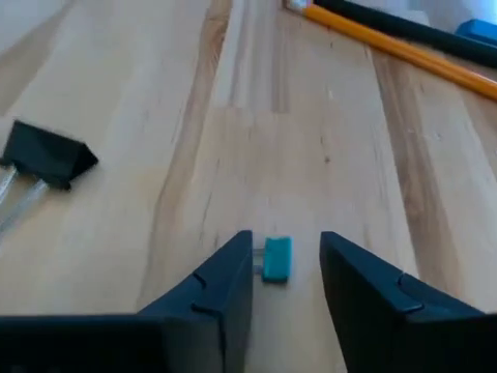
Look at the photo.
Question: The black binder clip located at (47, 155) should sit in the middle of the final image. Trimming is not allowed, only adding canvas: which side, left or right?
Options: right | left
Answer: left

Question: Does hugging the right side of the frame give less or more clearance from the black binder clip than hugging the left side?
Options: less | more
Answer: more

